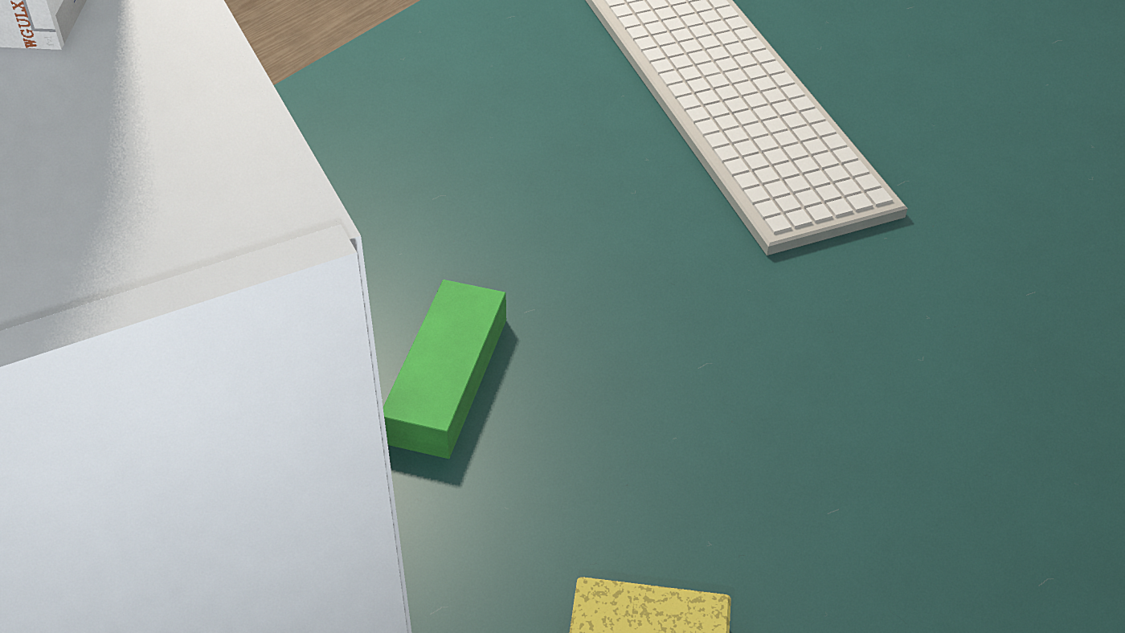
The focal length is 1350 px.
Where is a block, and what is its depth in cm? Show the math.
Location: (444, 369)
Edge pixels: (408, 352), (480, 382)
Size in the image = sqrt((480 - 408)**2 + (382 - 352)**2) = 78 px
True size ~ 5.6 cm
Distance = focal length * true size / size in the image = 1350 * 5.6 / 78 = 96.9 cm
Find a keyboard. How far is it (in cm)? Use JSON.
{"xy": [750, 121], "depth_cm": 118.6}
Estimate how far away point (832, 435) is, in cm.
96.7
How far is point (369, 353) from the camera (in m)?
0.398
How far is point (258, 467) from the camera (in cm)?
41.0
